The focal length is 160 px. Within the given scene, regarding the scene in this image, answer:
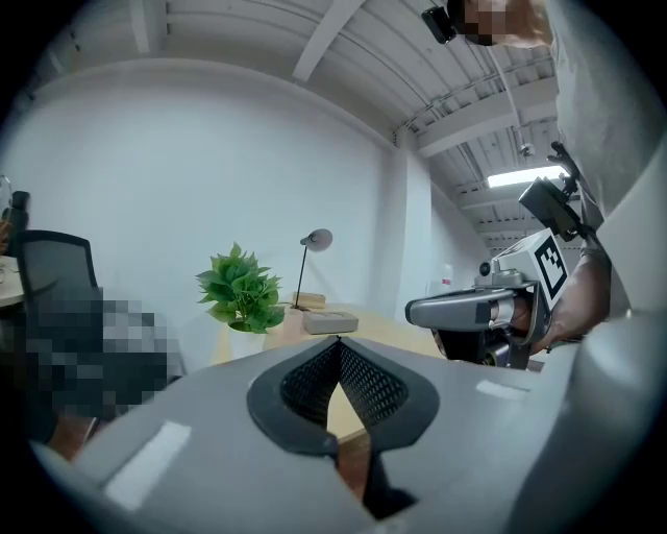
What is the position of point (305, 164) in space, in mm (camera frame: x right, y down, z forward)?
(-211, -730, 1020)

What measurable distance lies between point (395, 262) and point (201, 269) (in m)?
1.396

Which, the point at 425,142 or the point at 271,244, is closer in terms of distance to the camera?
the point at 271,244

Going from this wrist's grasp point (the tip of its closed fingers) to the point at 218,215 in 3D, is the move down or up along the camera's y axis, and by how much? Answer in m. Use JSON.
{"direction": "up", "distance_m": 0.339}

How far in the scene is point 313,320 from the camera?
1.914 feet

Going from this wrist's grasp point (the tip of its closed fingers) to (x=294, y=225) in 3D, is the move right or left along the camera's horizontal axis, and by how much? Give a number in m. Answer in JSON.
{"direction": "left", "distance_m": 0.279}

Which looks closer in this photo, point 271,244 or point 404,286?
point 271,244

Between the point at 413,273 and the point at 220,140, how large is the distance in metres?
1.758

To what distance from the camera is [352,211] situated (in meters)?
1.250

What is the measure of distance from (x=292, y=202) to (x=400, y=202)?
0.962 metres

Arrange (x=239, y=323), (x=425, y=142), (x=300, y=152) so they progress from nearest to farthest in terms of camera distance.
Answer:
1. (x=239, y=323)
2. (x=300, y=152)
3. (x=425, y=142)

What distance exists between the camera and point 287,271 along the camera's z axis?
1.003 m

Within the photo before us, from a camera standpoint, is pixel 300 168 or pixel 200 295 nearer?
pixel 200 295

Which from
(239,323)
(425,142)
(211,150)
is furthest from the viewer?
(425,142)

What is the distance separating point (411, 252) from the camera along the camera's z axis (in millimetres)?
1288

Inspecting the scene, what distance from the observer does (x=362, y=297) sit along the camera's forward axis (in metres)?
1.331

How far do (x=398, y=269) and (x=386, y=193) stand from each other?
767 mm

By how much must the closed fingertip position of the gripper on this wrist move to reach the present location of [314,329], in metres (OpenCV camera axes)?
(-0.089, 0.197, 0.473)

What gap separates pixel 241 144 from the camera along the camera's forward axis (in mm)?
775

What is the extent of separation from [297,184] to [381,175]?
894 mm

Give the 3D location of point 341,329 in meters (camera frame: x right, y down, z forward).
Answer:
(0.027, 0.276, 0.645)

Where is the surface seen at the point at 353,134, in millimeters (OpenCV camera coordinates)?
(176, -1227, 1222)

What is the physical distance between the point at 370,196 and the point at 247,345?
140.6cm

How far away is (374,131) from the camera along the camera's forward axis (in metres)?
1.240

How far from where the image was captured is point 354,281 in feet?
4.221

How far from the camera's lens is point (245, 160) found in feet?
2.645

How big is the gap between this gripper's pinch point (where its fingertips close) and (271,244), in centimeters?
94.4
